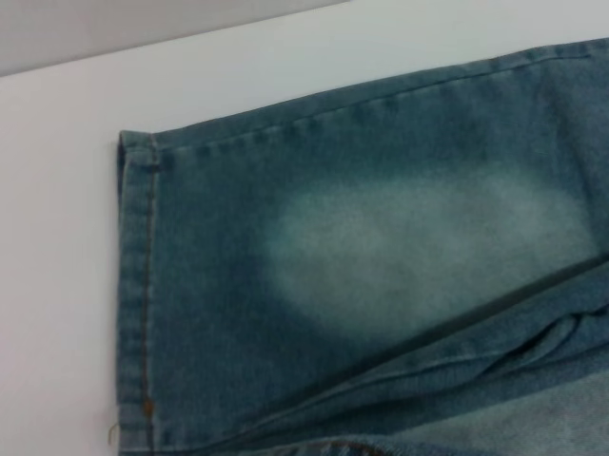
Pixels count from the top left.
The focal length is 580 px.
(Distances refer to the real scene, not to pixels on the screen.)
How far does the point at (64, 180) sit from the point at (361, 97)? A rough figure will do.
8 inches.

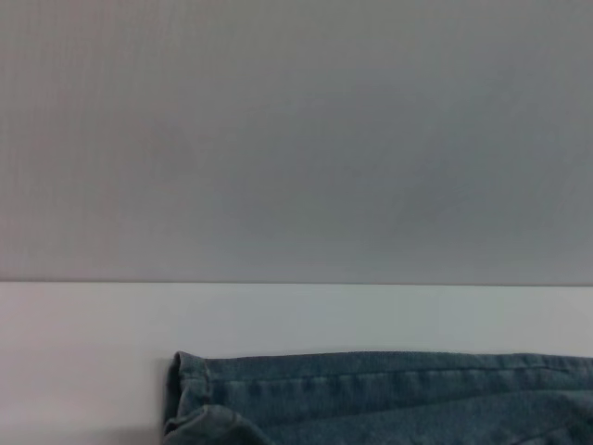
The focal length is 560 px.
How far does the point at (454, 253) sit from the point at (397, 82)? A rough figure will do.
7 inches.

